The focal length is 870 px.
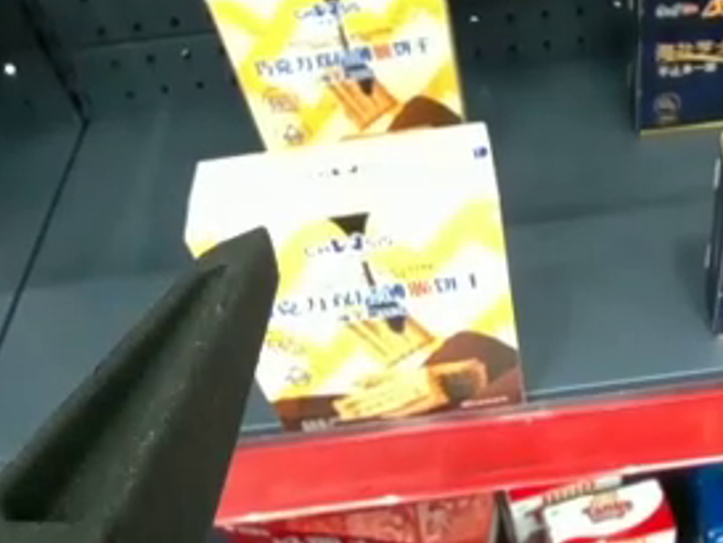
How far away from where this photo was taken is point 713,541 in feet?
2.086

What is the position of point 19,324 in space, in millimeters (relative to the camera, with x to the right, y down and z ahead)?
(-183, 30, 529)

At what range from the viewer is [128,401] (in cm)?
9.7

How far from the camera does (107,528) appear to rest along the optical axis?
8.1 centimetres

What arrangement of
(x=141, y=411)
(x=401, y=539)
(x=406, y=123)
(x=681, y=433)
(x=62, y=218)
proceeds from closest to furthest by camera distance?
(x=141, y=411) → (x=681, y=433) → (x=406, y=123) → (x=62, y=218) → (x=401, y=539)

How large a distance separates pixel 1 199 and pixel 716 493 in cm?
54.9

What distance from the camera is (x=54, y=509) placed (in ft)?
0.284

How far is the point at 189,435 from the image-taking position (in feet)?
0.324

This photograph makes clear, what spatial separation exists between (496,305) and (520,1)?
288mm

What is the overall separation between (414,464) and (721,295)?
0.169 meters

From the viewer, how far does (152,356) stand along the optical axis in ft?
0.336

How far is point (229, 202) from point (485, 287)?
0.102 m

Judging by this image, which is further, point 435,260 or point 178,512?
point 435,260

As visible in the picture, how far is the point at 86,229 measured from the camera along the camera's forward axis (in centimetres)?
57.1

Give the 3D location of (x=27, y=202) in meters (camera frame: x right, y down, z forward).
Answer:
(-0.202, -0.043, 0.600)

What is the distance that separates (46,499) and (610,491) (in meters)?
0.629

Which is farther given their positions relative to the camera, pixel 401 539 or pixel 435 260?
pixel 401 539

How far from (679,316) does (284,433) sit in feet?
0.670

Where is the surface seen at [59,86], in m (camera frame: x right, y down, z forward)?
(-0.193, -0.122, 0.630)

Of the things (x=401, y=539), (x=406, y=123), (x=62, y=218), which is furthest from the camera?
(x=401, y=539)

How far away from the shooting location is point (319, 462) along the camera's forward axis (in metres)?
0.423

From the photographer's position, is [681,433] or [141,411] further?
[681,433]

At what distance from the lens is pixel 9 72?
628mm
